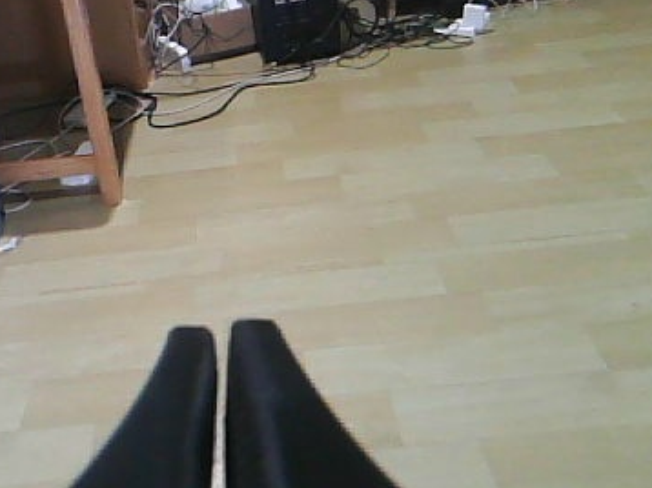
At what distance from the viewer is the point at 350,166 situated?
2.210 meters

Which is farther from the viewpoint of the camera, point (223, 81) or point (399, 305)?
point (223, 81)

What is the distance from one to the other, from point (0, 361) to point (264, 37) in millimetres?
1510

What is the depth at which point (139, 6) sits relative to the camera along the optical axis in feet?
9.119

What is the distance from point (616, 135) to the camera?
2.255m

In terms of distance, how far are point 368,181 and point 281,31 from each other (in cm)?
86.6

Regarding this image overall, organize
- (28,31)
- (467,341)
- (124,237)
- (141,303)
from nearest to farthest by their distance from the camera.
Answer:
(467,341) → (141,303) → (124,237) → (28,31)

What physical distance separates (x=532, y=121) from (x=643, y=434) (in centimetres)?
112.5

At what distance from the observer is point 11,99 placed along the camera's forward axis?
2736 millimetres

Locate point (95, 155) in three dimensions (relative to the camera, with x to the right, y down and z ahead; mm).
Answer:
(-538, -204, 2062)

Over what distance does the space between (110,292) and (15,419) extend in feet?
1.235

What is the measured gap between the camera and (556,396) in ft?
4.863

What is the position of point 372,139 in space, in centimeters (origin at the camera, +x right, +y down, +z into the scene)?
(11.9, -26.9, 233.6)

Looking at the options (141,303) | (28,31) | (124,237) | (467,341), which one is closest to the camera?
(467,341)

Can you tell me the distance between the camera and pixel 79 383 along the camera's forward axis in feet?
5.131

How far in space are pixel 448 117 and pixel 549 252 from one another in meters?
0.684

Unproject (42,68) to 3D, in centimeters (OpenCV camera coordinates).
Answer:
(-88.0, -54.5, 270.6)

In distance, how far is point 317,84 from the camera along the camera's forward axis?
270.4cm

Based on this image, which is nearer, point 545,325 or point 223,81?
point 545,325

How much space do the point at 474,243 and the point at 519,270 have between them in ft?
0.420

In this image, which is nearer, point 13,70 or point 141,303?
point 141,303

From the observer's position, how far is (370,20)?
3.137 m

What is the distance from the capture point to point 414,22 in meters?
3.062
